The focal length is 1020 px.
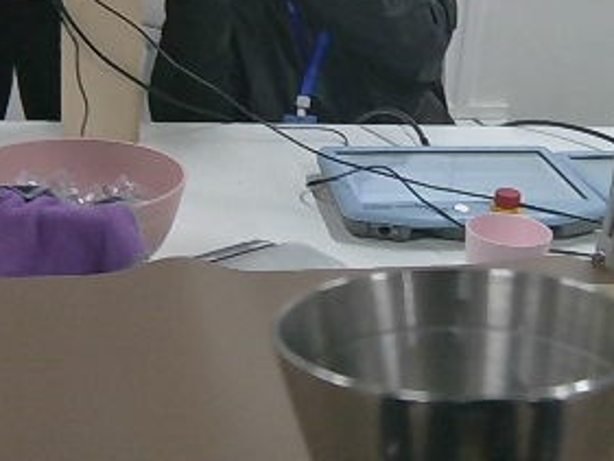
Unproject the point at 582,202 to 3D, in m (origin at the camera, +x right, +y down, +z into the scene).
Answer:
(0.304, -0.031, 1.105)

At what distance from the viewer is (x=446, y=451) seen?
127mm

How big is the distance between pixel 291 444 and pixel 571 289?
39.6 centimetres

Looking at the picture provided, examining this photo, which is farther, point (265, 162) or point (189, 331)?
point (265, 162)

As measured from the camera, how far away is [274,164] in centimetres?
124.4

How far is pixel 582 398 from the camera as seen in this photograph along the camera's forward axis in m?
0.13

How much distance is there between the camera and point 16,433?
534 mm

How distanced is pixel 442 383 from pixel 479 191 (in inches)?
38.11

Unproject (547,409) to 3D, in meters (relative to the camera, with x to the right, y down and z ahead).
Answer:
(0.030, 0.022, 0.125)

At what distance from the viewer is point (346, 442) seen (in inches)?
5.32

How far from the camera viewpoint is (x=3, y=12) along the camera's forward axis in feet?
5.27

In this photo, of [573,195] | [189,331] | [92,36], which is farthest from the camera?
[92,36]

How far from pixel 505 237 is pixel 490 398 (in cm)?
78.0

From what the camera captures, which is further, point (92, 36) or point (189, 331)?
point (92, 36)

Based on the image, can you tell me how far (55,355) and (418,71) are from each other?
978 millimetres

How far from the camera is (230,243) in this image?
1021mm

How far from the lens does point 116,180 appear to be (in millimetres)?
978

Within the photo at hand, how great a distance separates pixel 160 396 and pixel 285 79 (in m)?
1.05

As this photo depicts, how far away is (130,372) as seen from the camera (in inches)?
23.40

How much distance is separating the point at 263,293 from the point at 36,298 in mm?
145

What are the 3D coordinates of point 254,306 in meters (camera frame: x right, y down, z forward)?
(-0.034, 0.050, 0.675)

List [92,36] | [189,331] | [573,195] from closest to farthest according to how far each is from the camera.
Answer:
[189,331]
[573,195]
[92,36]
